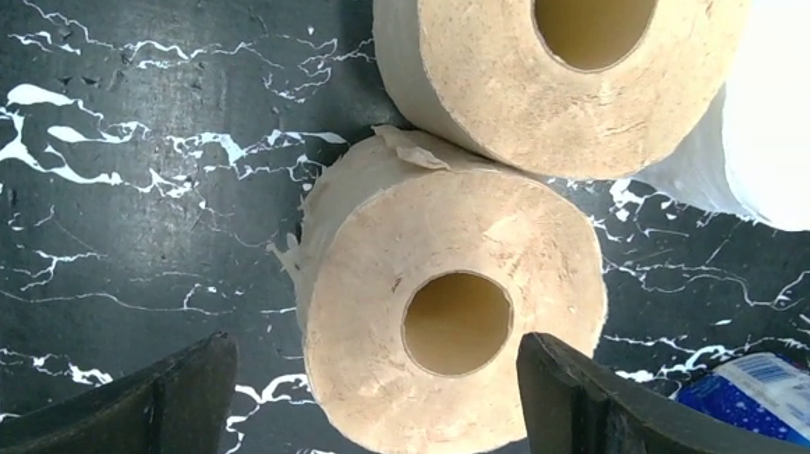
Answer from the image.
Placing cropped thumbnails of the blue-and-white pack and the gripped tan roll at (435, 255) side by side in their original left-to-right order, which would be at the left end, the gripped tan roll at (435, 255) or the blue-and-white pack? The gripped tan roll
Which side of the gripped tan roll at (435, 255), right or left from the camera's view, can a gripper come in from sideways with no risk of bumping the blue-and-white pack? Left
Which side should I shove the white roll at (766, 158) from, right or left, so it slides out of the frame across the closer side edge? Left
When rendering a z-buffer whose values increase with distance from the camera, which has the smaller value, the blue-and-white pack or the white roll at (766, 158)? The white roll
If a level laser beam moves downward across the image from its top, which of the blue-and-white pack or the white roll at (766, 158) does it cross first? The white roll
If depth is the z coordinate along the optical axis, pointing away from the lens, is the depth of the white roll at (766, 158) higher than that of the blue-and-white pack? No
